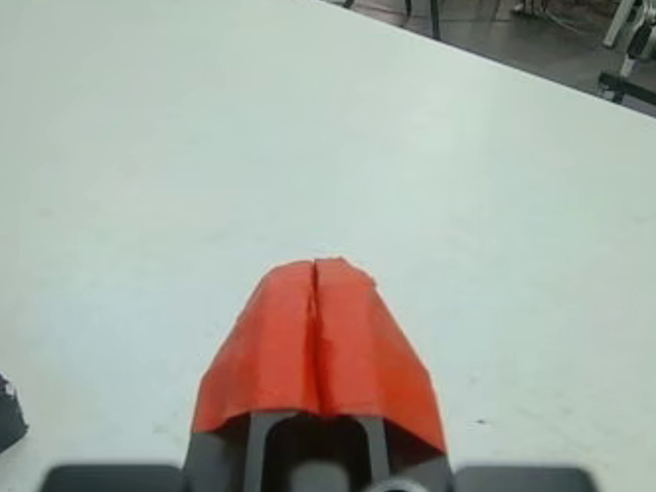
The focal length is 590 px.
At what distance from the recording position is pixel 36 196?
316 mm

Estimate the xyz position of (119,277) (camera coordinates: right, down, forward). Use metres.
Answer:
(-0.097, 0.015, 0.272)

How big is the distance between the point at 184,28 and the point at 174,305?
1.258 ft

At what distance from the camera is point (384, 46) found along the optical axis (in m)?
0.603

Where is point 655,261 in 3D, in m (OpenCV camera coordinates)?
(0.191, 0.010, 0.352)

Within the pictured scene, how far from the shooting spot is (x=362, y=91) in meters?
0.501

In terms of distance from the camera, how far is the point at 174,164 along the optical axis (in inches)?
14.34

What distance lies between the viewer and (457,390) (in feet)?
0.800

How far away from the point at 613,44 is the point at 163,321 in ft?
14.078

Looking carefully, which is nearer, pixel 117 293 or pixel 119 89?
pixel 117 293

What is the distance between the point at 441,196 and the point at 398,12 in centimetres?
338.8

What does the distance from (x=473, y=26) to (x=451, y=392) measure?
3868mm

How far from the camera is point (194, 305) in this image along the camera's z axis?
0.264 meters

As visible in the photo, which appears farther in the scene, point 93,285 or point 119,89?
point 119,89

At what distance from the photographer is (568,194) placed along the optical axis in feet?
1.333

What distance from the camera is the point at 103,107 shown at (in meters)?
0.414

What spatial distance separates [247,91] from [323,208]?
0.537ft

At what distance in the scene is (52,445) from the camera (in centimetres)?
19.4

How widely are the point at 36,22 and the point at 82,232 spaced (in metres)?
0.323

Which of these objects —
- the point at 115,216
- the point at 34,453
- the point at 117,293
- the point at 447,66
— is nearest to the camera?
the point at 34,453

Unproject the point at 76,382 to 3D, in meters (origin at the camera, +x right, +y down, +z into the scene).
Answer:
(-0.097, 0.052, 0.219)

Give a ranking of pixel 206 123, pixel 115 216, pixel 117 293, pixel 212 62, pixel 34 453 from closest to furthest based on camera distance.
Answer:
pixel 34 453 < pixel 117 293 < pixel 115 216 < pixel 206 123 < pixel 212 62

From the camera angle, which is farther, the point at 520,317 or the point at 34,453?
the point at 520,317
